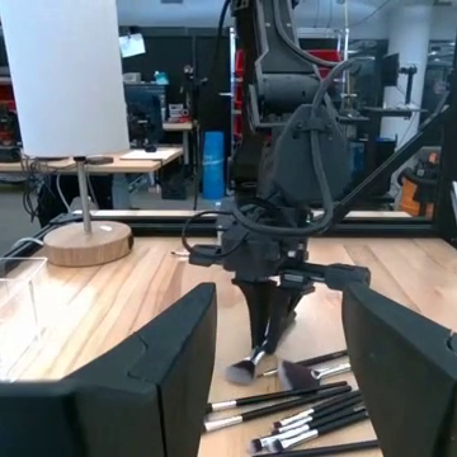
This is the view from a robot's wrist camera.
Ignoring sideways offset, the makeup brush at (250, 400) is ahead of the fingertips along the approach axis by 0.184m.
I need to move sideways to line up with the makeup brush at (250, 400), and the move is 0.006m left.
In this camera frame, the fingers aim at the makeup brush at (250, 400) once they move down.
